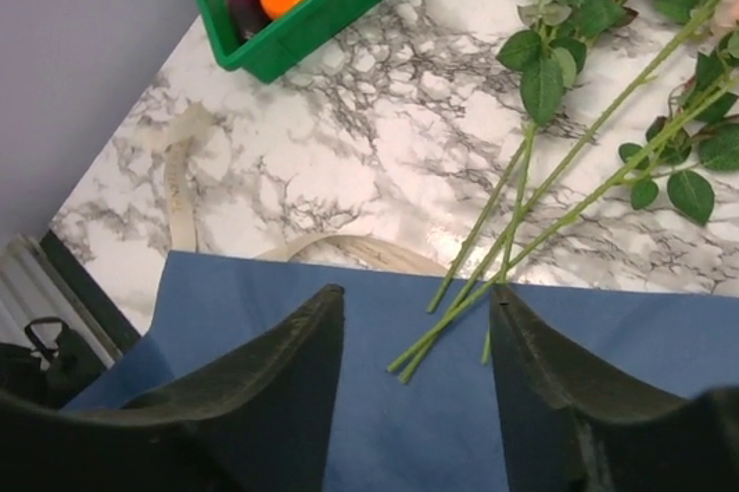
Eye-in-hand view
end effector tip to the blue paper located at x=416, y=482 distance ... 301 millimeters
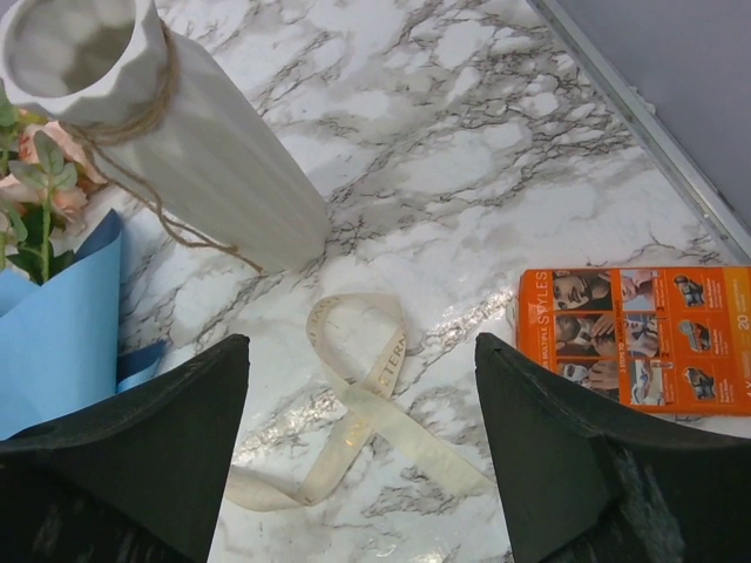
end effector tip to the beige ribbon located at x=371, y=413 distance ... 227 millimeters
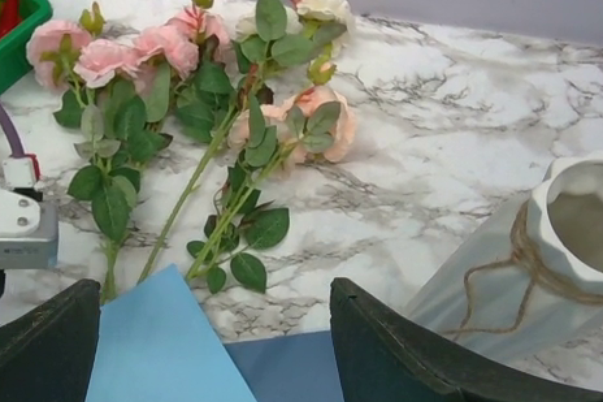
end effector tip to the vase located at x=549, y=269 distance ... 175 millimeters
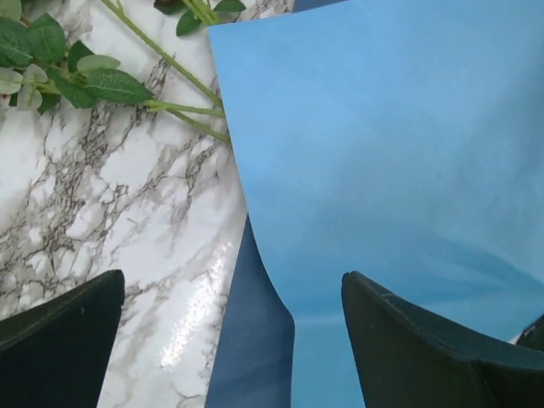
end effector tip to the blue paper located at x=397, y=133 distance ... 247 millimeters
